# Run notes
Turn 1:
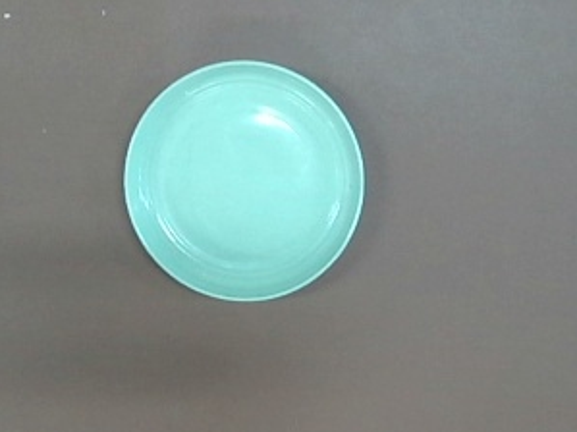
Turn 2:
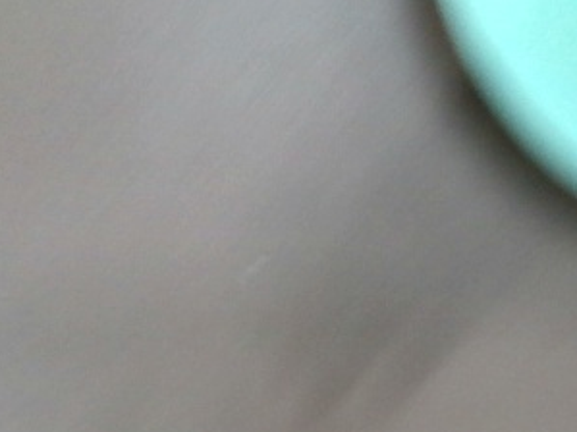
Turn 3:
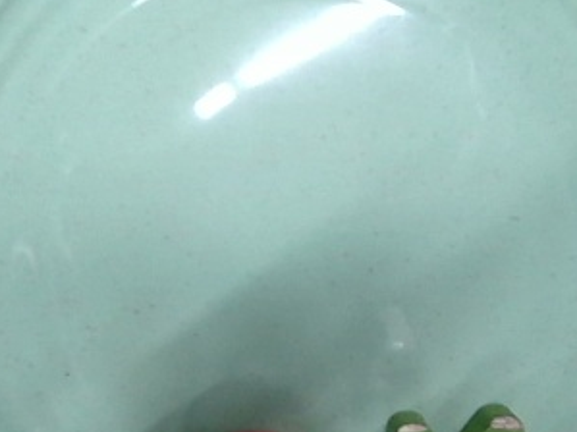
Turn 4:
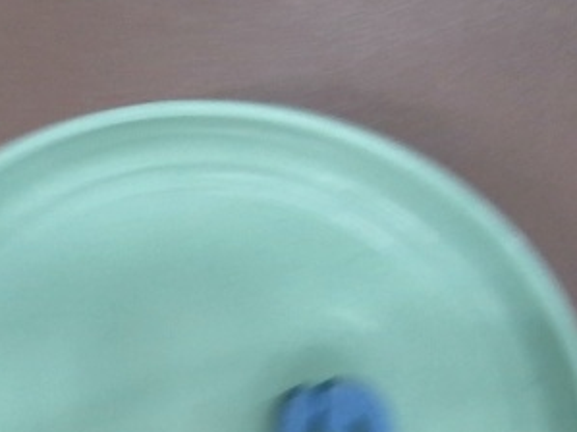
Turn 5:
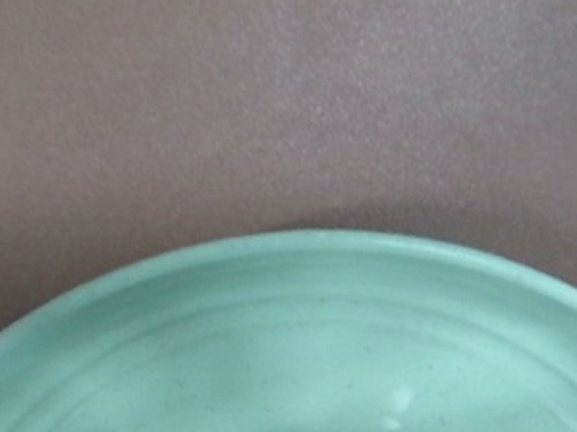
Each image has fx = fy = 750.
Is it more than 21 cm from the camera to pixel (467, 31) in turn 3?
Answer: no
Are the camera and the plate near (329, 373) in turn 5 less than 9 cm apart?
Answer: no
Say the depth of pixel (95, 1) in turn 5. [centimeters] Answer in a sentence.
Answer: In camera coordinates, pixel (95, 1) in turn 5 has a depth of 15.1 cm.
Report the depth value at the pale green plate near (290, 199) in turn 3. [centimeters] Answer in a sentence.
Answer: The pale green plate near (290, 199) in turn 3 appears at a camera distance of 16.4 cm.
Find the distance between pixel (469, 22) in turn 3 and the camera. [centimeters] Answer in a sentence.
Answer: The camera depth at pixel (469, 22) in turn 3 is 16.0 cm.
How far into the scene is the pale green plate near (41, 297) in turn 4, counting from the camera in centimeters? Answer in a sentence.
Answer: The z-distance from the camera to the pale green plate near (41, 297) in turn 4 is 18.9 cm.
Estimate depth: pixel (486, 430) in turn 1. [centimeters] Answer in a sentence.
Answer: Along the camera's viewing axis, pixel (486, 430) in turn 1 is 67.0 cm out.
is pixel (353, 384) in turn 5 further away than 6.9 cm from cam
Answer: yes
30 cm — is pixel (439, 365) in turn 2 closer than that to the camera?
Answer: yes
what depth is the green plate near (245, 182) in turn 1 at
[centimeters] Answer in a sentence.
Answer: The z-distance from the camera to the green plate near (245, 182) in turn 1 is 64.2 cm.
